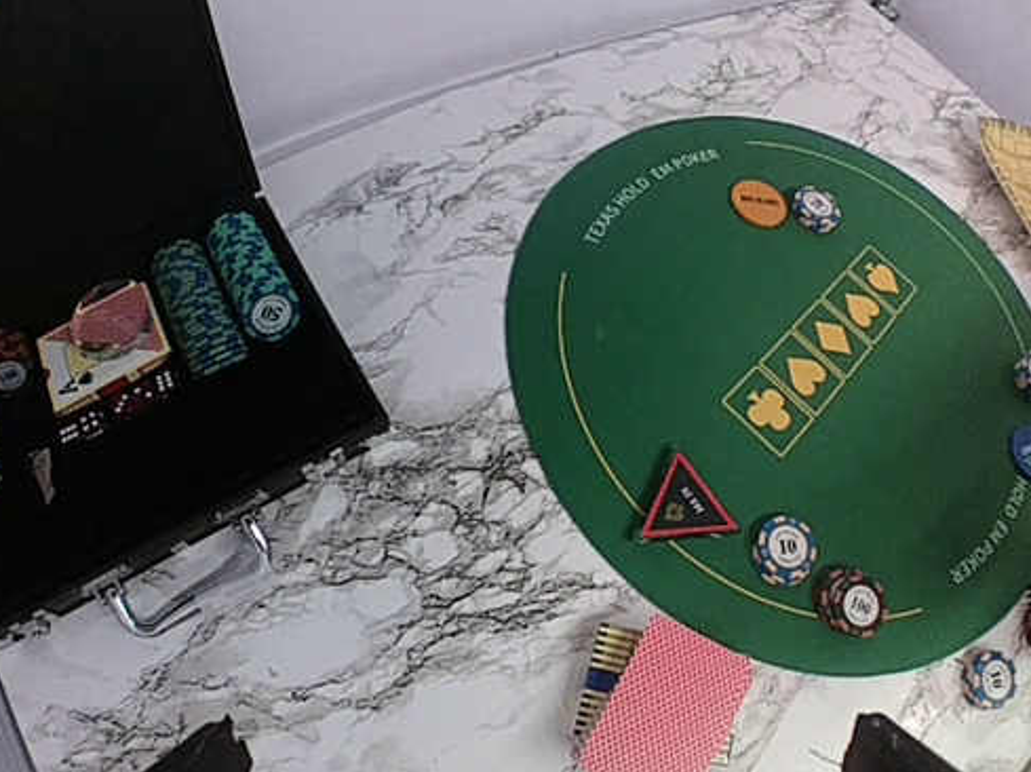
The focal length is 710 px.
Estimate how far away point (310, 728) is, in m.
0.353
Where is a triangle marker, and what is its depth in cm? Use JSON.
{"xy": [688, 498], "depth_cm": 42.5}
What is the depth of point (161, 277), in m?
0.422
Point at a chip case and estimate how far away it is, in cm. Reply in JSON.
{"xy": [62, 155], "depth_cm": 35.7}
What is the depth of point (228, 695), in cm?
35.5
